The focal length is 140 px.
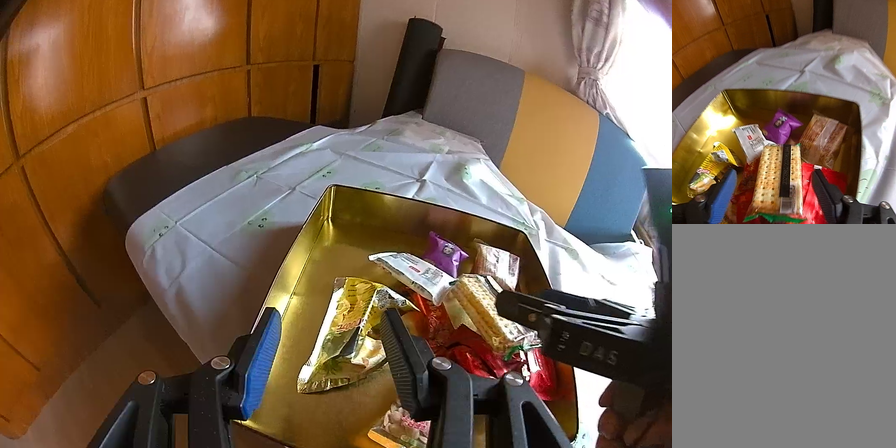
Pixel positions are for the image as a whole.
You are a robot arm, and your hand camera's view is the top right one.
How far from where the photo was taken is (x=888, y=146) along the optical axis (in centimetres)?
18.8

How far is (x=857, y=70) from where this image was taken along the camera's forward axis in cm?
35.4

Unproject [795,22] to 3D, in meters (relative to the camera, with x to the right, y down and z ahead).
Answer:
(0.135, -0.946, 1.222)

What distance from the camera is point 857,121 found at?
0.617 ft

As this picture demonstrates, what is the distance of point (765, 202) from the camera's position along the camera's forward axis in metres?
0.107

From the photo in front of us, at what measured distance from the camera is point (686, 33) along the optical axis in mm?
555

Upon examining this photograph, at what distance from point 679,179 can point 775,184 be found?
208 millimetres

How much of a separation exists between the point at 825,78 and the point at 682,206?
0.367 meters

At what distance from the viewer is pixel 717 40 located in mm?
739

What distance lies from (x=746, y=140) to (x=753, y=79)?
246mm

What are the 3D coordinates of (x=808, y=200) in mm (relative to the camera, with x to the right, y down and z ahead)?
(28, 90, 121)

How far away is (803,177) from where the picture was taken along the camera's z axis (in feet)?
0.465

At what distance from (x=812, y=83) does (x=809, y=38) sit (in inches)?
18.66

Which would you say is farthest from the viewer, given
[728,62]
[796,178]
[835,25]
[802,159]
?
[835,25]

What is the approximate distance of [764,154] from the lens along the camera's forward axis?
0.162 meters

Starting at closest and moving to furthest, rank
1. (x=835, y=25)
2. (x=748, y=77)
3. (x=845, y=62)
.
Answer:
(x=845, y=62) < (x=748, y=77) < (x=835, y=25)

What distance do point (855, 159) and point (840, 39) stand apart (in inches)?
27.15

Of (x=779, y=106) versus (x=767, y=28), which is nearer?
(x=779, y=106)

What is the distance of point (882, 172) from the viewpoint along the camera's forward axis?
0.528 ft

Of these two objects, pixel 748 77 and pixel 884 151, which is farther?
pixel 748 77

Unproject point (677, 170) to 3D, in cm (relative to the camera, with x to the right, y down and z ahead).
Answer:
(-19.9, 10.1, 18.2)

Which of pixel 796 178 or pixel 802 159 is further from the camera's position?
pixel 802 159

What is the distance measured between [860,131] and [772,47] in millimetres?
1165
